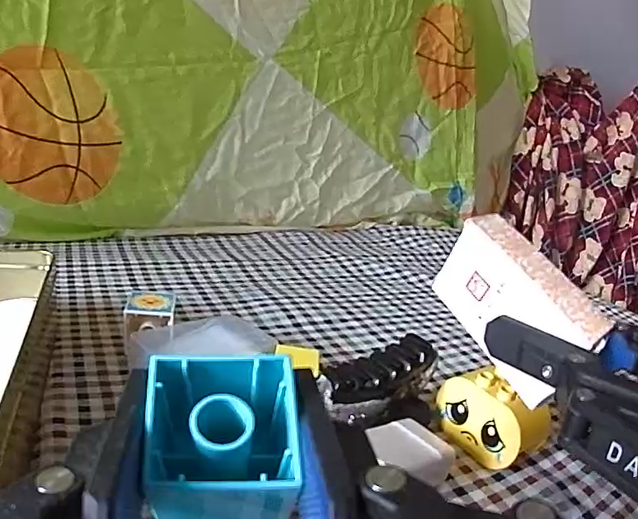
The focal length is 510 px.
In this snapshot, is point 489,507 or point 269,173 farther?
point 269,173

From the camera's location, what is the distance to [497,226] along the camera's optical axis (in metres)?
0.22

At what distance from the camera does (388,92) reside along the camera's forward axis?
2.135 feet

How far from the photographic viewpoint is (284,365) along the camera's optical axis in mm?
109

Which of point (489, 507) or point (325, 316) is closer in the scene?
point (489, 507)

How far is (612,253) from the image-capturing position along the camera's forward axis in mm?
870

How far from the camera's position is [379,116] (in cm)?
65.2

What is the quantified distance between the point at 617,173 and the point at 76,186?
0.91 meters

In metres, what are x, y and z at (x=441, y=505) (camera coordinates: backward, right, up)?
(-0.075, 0.022, -0.040)

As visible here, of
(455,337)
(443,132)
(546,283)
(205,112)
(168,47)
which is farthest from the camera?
(443,132)

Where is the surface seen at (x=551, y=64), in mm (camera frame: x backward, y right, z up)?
(-870, 474, 372)

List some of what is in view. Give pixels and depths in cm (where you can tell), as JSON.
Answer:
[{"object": "blue block", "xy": [218, 436], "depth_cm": 10.5}, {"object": "gold tin", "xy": [25, 376]}]

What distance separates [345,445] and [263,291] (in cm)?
35.3

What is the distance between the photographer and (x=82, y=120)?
1.446ft

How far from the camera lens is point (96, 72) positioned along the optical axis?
434 millimetres

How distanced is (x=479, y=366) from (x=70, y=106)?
0.43 metres

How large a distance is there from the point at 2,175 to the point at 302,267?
1.040 ft

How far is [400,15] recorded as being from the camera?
0.63 meters
